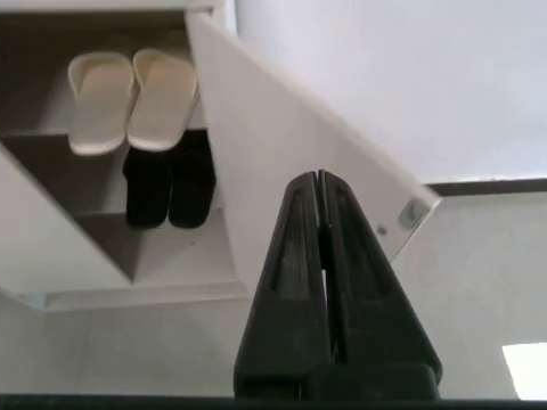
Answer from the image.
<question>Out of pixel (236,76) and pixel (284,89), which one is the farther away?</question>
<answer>pixel (236,76)</answer>
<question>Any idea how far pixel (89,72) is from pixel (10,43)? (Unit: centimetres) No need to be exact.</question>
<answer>18</answer>
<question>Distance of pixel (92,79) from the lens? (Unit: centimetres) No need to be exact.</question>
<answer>58</answer>
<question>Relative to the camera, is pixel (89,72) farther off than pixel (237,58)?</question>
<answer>yes</answer>
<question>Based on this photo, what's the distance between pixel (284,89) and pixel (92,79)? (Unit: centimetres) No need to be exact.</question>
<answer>42</answer>
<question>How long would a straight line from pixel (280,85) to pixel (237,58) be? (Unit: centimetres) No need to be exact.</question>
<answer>6</answer>
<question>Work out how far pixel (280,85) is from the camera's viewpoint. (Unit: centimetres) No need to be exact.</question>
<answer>29</answer>
